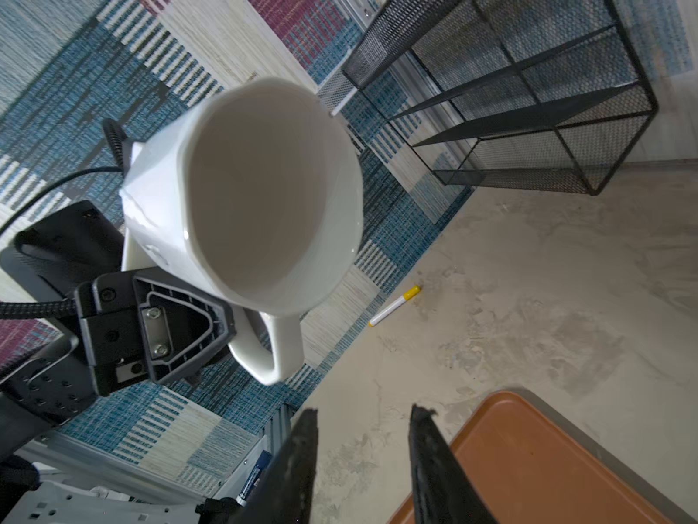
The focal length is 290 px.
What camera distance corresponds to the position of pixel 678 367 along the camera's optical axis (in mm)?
249

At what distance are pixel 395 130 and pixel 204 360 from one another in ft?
2.083

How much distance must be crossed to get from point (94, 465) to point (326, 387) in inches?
19.29

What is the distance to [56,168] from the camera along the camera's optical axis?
53.5 centimetres

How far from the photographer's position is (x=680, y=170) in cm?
34.6

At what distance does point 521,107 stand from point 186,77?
0.604 m

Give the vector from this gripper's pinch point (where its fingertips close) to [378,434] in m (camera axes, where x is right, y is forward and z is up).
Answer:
(0.044, 0.370, -0.204)

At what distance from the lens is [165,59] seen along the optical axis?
0.539 meters

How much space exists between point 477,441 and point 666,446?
0.545ft

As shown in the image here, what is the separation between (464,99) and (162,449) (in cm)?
97.3

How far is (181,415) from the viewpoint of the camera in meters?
0.690

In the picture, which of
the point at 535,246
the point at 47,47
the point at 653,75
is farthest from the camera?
the point at 47,47

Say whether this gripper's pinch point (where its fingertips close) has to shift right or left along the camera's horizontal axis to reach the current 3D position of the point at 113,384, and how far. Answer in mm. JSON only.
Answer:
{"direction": "left", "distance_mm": 144}

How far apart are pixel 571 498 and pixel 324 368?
1.872 ft

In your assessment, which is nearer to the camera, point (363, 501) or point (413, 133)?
point (363, 501)

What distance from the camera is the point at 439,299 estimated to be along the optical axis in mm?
545

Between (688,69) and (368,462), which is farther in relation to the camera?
(368,462)

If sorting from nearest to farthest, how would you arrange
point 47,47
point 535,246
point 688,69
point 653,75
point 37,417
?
point 37,417 < point 688,69 < point 653,75 < point 535,246 < point 47,47

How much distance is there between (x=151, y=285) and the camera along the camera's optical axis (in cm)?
17.8

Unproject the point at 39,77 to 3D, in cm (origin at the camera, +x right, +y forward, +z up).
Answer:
(-50.2, 50.4, 28.1)

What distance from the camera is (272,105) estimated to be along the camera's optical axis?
0.111 m

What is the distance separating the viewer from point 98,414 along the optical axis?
0.643m

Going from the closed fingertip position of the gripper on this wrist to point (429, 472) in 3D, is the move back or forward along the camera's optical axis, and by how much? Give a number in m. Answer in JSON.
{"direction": "back", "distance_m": 0.026}

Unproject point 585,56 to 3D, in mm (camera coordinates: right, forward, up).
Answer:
(308, 364, 250)

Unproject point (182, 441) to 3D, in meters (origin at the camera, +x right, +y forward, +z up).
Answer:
(-0.382, 0.703, -0.386)

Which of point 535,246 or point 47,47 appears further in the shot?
point 47,47

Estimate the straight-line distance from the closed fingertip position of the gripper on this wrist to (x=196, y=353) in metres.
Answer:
0.120
